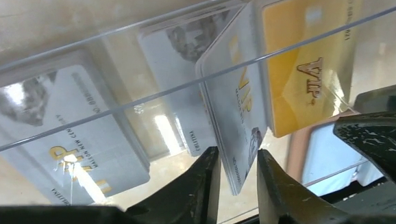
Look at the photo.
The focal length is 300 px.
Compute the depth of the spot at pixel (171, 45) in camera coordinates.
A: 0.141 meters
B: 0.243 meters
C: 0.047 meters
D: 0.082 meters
A
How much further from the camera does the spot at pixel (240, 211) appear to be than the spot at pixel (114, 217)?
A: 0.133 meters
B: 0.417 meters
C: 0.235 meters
C
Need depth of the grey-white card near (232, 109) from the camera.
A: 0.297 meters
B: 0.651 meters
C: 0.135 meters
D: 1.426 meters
C
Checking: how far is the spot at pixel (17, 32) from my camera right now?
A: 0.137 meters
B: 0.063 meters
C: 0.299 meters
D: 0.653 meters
A
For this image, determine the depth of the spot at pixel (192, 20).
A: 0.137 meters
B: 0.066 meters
A
